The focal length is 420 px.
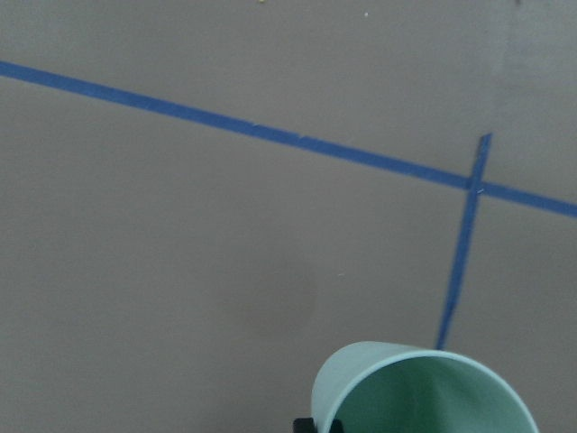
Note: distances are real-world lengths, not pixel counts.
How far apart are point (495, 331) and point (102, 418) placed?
0.27 m

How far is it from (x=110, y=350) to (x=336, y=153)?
0.20m

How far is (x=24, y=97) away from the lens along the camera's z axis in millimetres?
282

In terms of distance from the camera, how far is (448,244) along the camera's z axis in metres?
0.30

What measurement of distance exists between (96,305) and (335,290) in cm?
16.0

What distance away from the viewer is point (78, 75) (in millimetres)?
287

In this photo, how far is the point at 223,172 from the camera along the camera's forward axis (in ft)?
0.95

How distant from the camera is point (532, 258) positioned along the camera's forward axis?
0.30m

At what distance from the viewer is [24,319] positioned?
0.27 meters

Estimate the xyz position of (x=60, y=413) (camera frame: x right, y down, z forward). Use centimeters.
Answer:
(-14.6, 12.5, 26.7)

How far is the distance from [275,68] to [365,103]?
70 millimetres

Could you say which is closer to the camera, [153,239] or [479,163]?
[153,239]

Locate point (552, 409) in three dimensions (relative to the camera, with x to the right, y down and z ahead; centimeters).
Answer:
(18.7, 13.6, 29.4)

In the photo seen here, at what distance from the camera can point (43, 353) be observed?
270mm

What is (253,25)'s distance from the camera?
30.0 centimetres

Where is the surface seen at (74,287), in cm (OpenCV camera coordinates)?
(-14.1, 4.5, 27.5)

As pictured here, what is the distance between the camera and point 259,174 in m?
0.29

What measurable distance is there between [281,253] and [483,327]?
0.15 metres

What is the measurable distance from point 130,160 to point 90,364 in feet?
0.45
